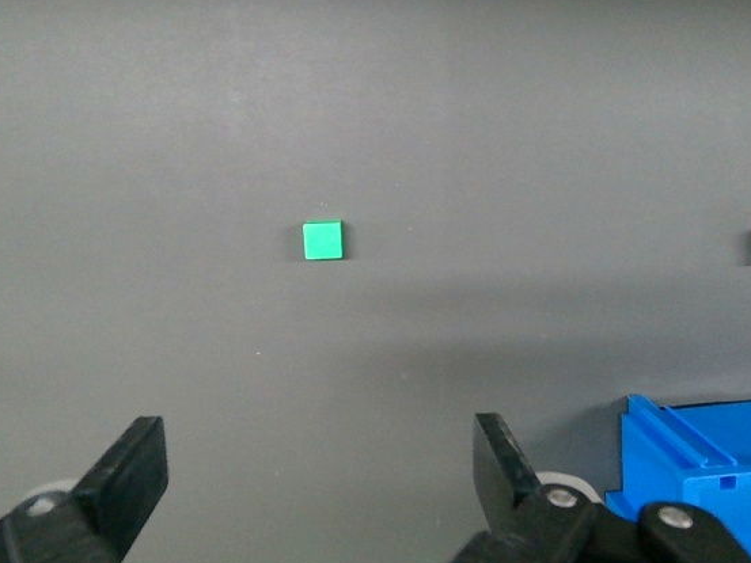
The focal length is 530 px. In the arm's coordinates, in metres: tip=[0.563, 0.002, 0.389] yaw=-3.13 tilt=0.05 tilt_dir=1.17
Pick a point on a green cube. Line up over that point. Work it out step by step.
Green cube: pixel (321, 235)
Spot straight below the gripper: (352, 260)
Offset right in the picture: about -0.029 m
Offset up in the picture: about 0.030 m
Picture right, in the arm's axes = (cos(yaw), sin(yaw)) = (cos(-3.13), sin(-3.13)) = (-1.000, -0.012)
Picture up, in the arm's axes = (-sin(yaw), cos(yaw)) = (0.012, -1.000)
Move = offset right * picture right + offset up * picture up = -0.029 * (-1.000, -0.012) + 0.030 * (0.012, -1.000) = (0.029, -0.030) m
Goal = tip + move = (0.563, 0.002) + (0.029, -0.030) = (0.592, -0.028) m
Distance to move = sqrt(0.029^2 + (-0.030)^2) = 0.042 m
Lined up before the move (within 0.02 m)? 0.042 >= 0.02, so no
